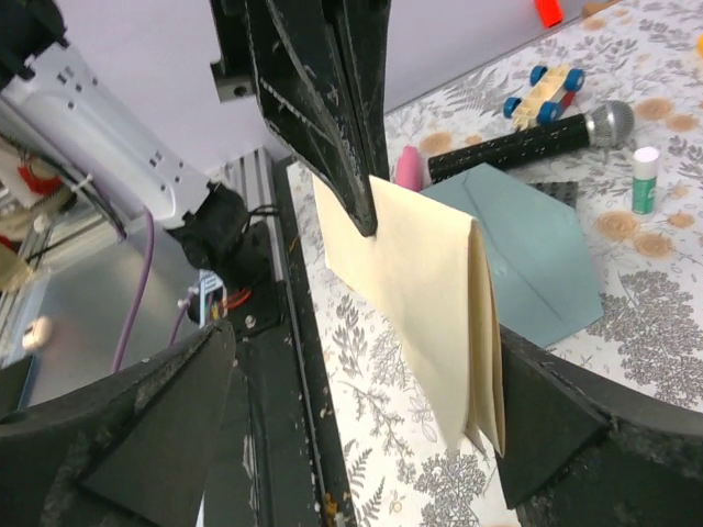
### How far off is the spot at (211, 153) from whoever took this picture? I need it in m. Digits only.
0.857

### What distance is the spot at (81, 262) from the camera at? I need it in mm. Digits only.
869

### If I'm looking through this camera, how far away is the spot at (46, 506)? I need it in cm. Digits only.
6.0

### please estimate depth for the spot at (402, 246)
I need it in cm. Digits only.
15.9

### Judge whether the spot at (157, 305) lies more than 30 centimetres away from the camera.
Yes.

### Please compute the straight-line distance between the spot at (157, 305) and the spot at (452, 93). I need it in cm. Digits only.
54.7

